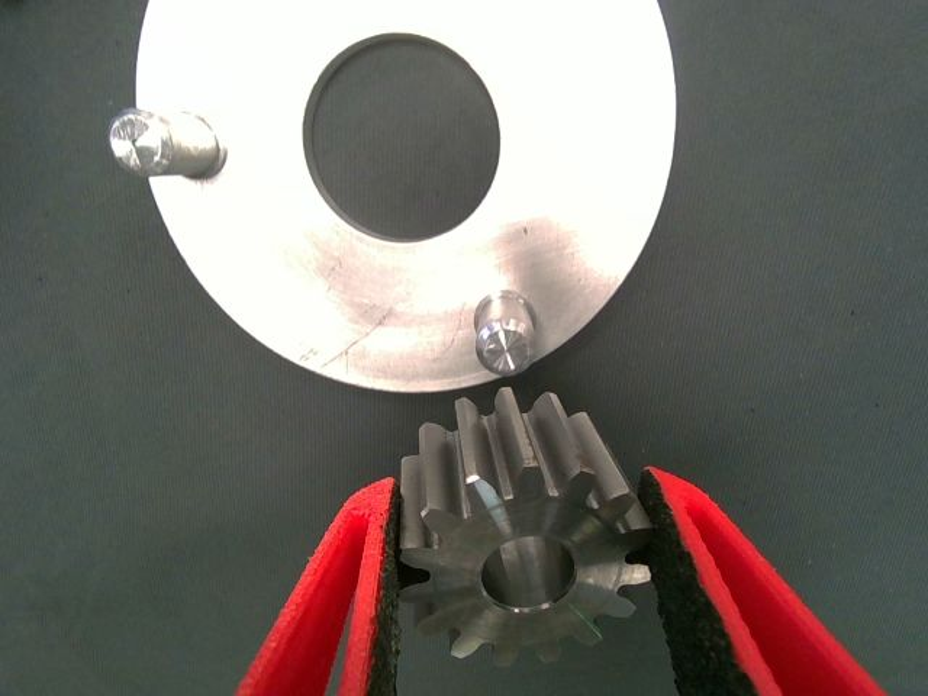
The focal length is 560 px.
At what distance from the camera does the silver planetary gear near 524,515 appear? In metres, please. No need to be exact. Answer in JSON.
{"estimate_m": 0.08}
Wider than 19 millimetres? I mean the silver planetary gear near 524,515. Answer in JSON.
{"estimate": true}
